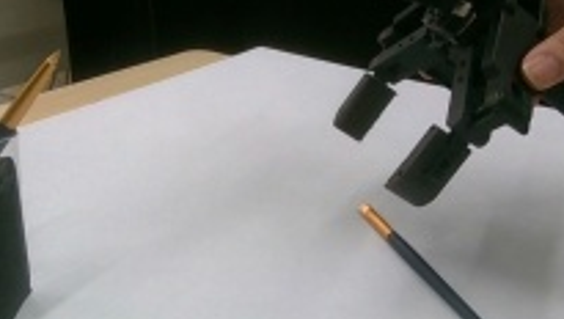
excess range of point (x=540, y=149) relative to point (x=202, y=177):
0.098 meters
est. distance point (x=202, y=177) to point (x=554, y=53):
0.245 meters
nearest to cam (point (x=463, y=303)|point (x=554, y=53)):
point (x=554, y=53)
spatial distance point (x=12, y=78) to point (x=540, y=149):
1.719 meters
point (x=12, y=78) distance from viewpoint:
1.839 meters
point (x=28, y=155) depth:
0.429 meters
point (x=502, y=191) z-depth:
0.445 meters
